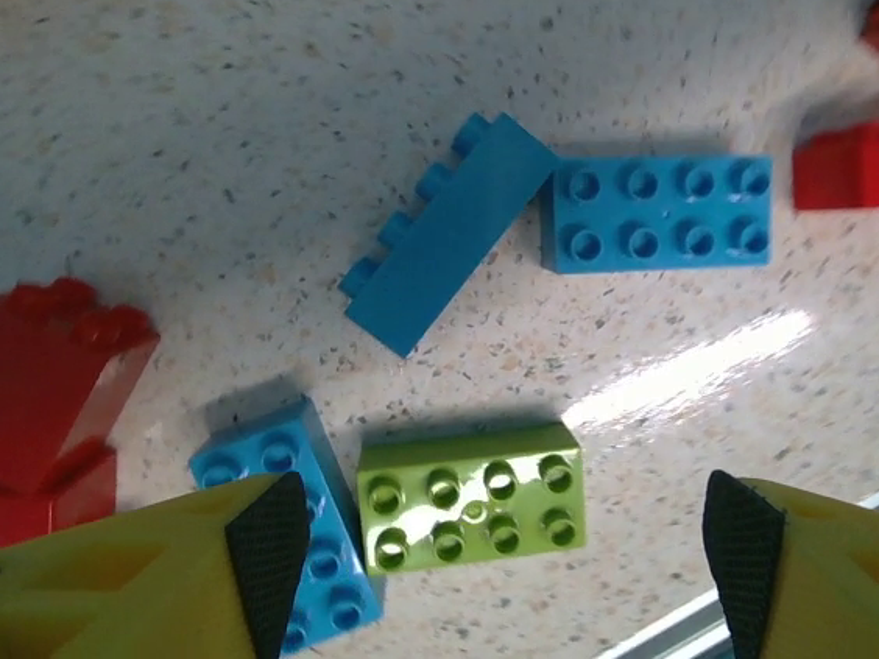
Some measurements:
**Question:** At what distance from the camera does the red lego at pixel <74, 355> appear in centimeters?
**Answer:** about 14.2 centimeters

**Question:** At what distance from the camera does the green brick at pixel <469, 499> appear in centimeters?
**Answer:** about 17.0 centimeters

**Question:** At what distance from the camera does the light blue brick at pixel <614, 214> appear in centimeters?
**Answer:** about 16.6 centimeters

**Question:** What's the span of the green brick at pixel <469, 499> along its longest direction in centimeters?
**Answer:** about 6.2 centimeters

